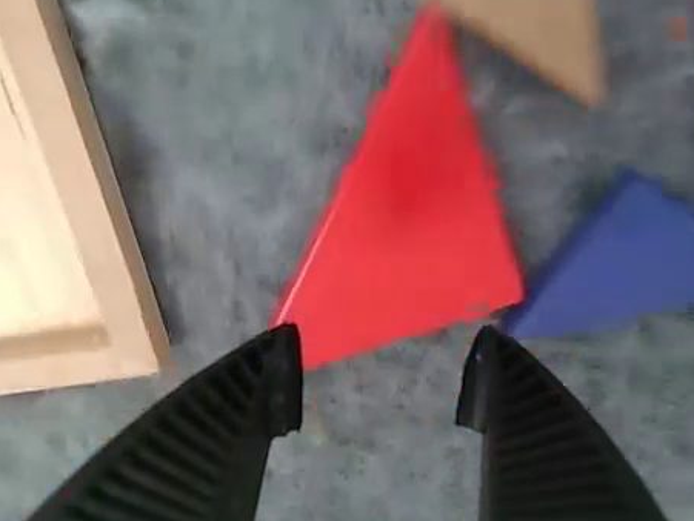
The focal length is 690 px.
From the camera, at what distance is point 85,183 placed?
0.149 metres

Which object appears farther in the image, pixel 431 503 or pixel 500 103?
pixel 431 503

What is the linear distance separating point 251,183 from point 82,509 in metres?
0.085

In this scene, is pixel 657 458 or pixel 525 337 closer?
pixel 525 337

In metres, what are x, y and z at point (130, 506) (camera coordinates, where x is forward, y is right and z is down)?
(0.085, -0.026, 0.030)

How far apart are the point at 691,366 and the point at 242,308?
4.38 inches

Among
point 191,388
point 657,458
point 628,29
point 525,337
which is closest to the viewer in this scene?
point 191,388

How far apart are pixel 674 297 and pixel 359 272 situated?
7.1 cm

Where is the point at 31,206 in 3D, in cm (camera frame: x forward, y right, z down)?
(15.7, -7.1, -1.2)

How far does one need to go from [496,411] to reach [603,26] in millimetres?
84

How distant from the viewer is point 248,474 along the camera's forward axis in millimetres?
101

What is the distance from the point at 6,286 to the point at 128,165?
0.044m

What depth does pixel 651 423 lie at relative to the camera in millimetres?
179

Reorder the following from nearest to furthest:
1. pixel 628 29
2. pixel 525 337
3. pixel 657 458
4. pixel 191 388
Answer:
pixel 191 388
pixel 628 29
pixel 525 337
pixel 657 458

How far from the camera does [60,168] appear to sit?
14.8cm

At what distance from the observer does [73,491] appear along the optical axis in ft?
0.281

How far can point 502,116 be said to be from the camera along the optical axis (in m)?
0.147

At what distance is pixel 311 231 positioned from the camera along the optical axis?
0.159 meters

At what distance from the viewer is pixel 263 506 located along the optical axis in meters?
0.191

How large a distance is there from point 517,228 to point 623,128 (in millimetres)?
31

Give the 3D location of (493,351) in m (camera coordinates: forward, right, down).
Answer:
(0.119, 0.025, 0.016)

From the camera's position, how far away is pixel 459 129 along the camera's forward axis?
142 mm

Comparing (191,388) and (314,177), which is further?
(314,177)
